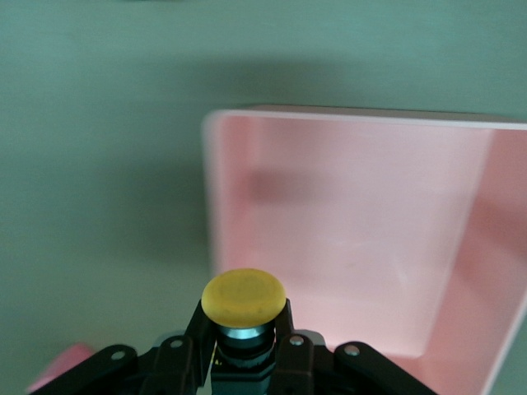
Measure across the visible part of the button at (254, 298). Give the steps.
Real size ≈ 3.8 cm
Edge pixels: (202, 298), (286, 298)
Size in pixels = 286 − 202 = 84 px
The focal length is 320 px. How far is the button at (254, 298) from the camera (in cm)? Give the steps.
Distance from the camera = focal length × real size / size in pixels = 320 × 3.8 / 84 = 14.5 cm
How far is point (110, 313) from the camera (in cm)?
46.3
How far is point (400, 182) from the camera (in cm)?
31.8
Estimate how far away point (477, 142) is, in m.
0.290
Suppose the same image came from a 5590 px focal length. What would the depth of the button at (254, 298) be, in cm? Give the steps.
Distance from the camera = focal length × real size / size in pixels = 5590 × 3.8 / 84 = 252.9 cm
